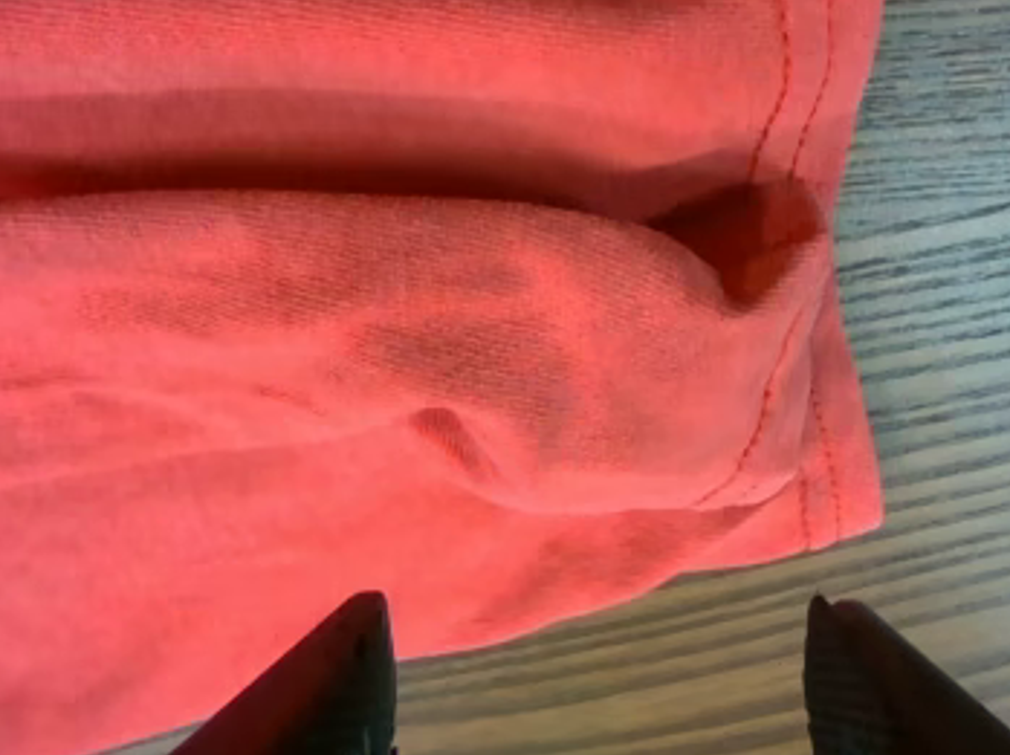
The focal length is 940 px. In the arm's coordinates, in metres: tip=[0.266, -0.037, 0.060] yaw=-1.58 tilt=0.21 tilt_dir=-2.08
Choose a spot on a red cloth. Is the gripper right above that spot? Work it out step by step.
Red cloth: at (279, 99)
Going straight down, the gripper lands at: (569, 404)
Error right in the picture ≈ -0.034 m
Error up in the picture ≈ 0.039 m
Picture right, in the arm's axes = (cos(yaw), sin(yaw)) = (cos(-1.58), sin(-1.58)) = (-0.009, -1.000)
Picture up, in the arm's axes = (-sin(yaw), cos(yaw)) = (1.000, -0.009)
Move = error right · picture right + error up · picture up = -0.034 · (-0.009, -1.000) + 0.039 · (1.000, -0.009) = (0.039, 0.034) m
Goal = tip + move = (0.266, -0.037) + (0.039, 0.034) = (0.305, -0.003) m
Distance to move = √(0.039² + 0.034²) = 0.052 m
Lined up (within 0.02 m)? 0.052 ≥ 0.02, so no
